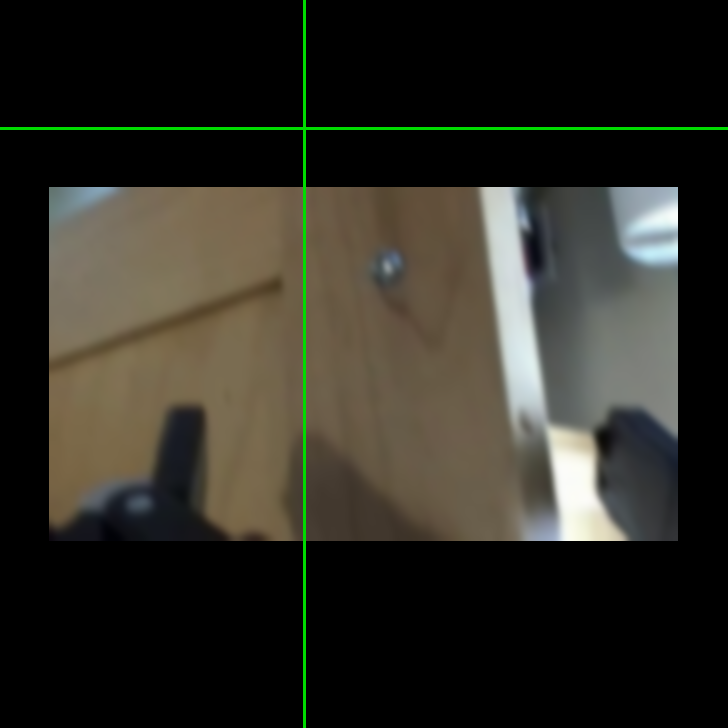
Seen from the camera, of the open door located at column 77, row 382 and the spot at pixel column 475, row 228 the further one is the open door located at column 77, row 382.
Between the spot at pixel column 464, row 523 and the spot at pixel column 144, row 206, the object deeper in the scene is the spot at pixel column 144, row 206.
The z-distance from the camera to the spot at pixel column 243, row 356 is 19.6 cm.
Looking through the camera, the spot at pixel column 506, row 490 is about 14.9 cm away.
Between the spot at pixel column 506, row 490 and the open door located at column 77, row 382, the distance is 15.1 cm.
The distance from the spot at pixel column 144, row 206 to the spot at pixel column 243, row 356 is 7.3 cm.
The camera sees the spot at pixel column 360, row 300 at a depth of 17.9 cm.
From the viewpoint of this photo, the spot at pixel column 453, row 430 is 15.8 cm away.
